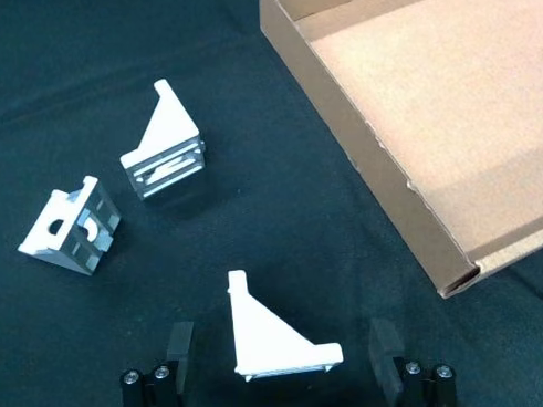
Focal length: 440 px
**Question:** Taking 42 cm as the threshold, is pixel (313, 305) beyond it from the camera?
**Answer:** no

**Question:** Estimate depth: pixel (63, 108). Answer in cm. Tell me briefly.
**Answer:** The camera depth at pixel (63, 108) is 25.1 cm.

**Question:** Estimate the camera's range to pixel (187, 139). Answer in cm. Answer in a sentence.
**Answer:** From the look of it, pixel (187, 139) is 20.5 cm from the camera.

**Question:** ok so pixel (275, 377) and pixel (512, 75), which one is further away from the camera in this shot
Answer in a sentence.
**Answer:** As for pixel (275, 377) and pixel (512, 75), the farther away is pixel (512, 75).

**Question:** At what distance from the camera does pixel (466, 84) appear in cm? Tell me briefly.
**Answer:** From the lens, pixel (466, 84) is about 26.7 cm away.

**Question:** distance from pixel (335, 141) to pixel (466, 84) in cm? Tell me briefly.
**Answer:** The distance separating pixel (335, 141) and pixel (466, 84) is roughly 9.3 cm.

